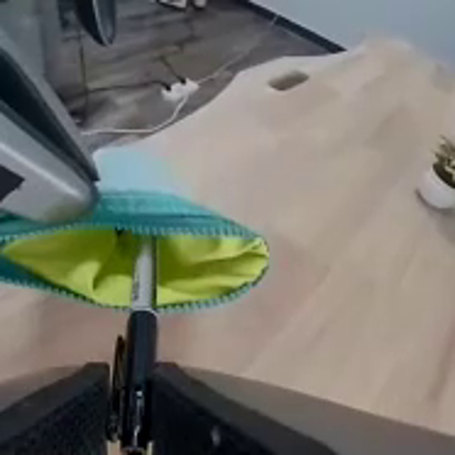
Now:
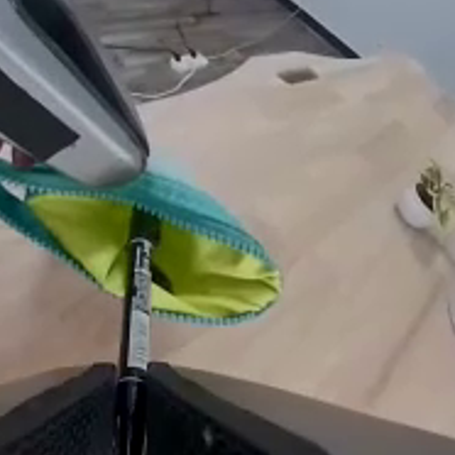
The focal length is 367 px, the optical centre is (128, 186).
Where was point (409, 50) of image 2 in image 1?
[392, 31]
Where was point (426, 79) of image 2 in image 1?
[417, 56]
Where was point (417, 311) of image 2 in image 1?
out of view
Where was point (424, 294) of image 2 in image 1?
out of view
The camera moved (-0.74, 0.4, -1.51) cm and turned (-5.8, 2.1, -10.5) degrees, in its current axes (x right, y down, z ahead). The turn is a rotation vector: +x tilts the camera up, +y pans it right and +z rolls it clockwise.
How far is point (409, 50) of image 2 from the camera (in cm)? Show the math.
In image 1: (392, 31)
Lens distortion: too large to triangulate
Depth ≈ 216.4 cm
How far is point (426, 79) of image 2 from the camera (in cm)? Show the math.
In image 1: (417, 56)
Lens distortion: too large to triangulate
Depth ≈ 87.7 cm
